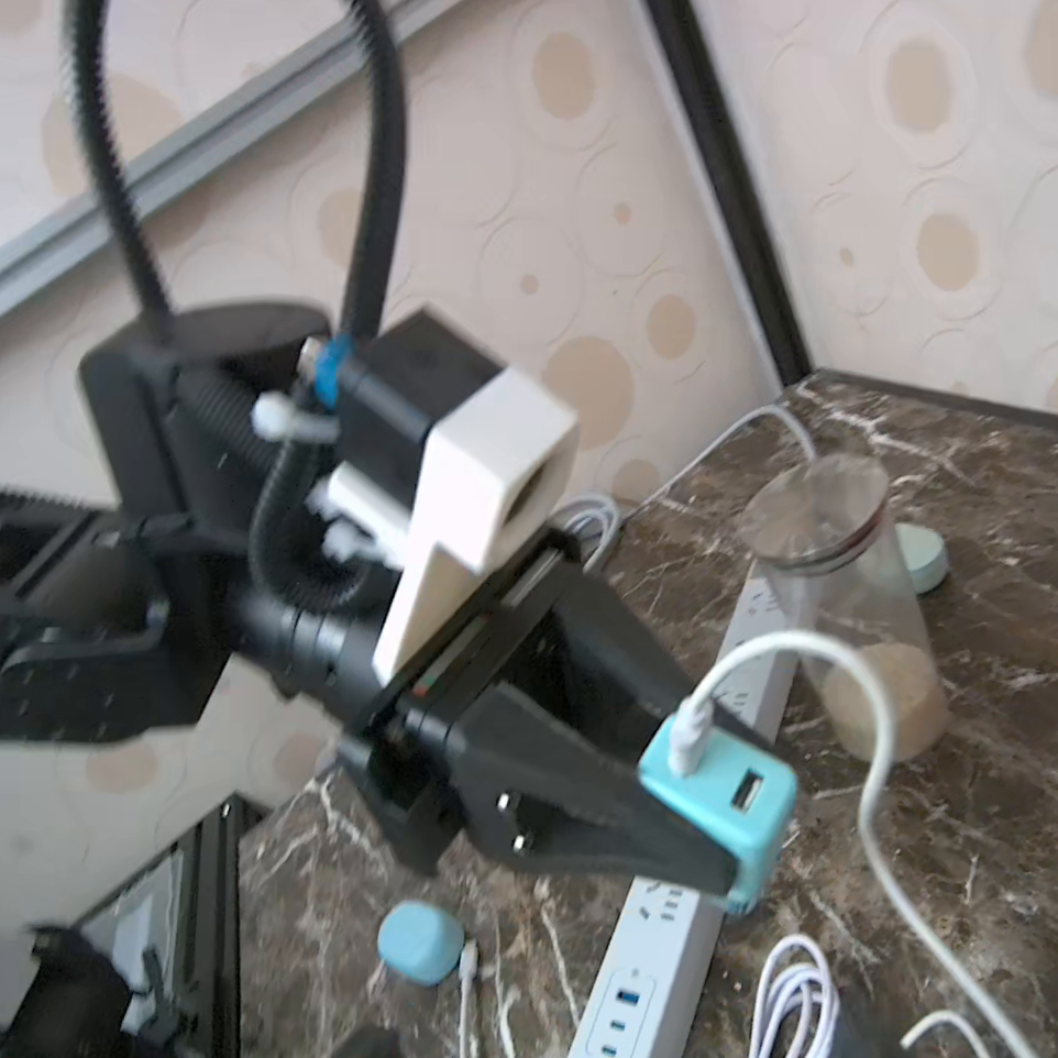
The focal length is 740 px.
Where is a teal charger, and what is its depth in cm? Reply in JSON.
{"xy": [738, 795], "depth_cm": 19.4}
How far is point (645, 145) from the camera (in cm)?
69.2
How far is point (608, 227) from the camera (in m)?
0.705
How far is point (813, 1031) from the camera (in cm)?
32.7
